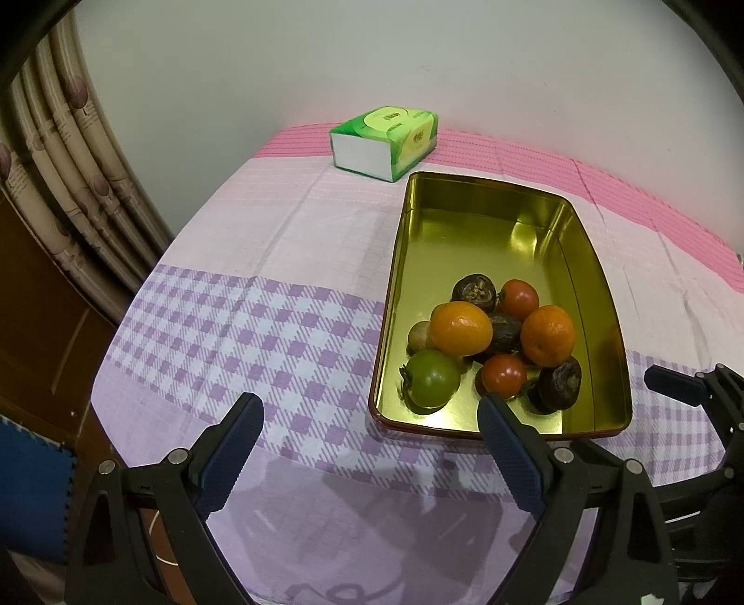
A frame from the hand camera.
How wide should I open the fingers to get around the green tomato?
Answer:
About 3.5 cm.
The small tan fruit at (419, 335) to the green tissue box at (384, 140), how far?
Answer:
I get 23.4 cm.
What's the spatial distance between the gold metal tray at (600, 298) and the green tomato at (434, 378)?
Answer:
About 15.9 cm apart.
